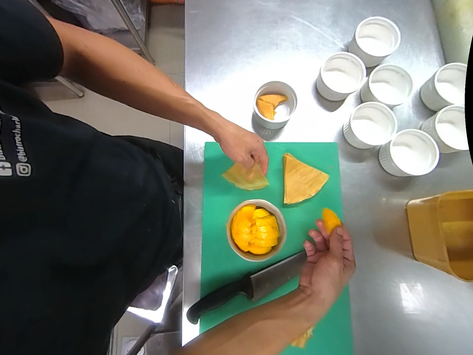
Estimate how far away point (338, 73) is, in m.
0.474
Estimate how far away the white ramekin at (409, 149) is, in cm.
47.3
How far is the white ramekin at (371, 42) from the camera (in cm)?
51.1
